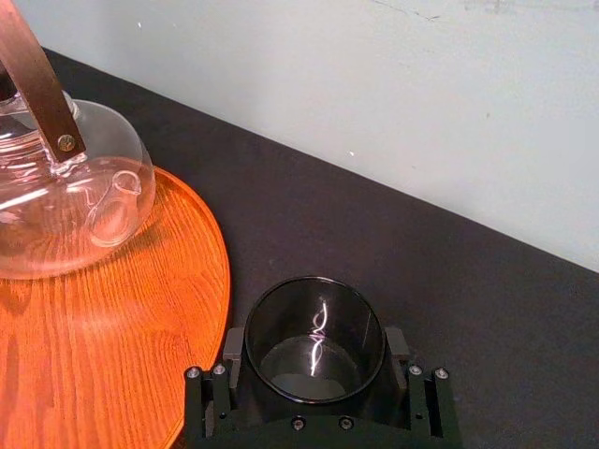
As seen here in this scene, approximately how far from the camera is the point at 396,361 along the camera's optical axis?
0.526 ft

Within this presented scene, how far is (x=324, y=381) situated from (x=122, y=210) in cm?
15.8

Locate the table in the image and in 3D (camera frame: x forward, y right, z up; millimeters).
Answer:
[486, 310], at (251, 127, -55)

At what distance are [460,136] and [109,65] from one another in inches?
18.81

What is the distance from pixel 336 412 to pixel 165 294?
0.15m

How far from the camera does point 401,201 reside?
13.08 inches

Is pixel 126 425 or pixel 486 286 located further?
pixel 486 286

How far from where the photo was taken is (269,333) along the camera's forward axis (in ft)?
0.66

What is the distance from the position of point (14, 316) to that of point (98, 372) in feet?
0.25

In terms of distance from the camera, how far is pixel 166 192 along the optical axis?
327 mm

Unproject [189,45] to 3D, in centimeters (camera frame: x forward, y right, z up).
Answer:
(39.6, -12.1, 20.0)

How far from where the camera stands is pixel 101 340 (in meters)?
0.23

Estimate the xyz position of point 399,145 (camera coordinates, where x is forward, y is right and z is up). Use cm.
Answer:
(32.0, 8.5, 7.4)

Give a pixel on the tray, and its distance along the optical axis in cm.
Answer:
[103, 310], 24.2 cm

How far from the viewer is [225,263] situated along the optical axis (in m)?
0.26

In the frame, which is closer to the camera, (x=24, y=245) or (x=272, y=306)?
(x=272, y=306)

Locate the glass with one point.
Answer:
(314, 313)

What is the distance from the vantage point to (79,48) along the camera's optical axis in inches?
20.95

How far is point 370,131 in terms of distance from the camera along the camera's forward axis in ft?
1.08

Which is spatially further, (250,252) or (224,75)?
(224,75)
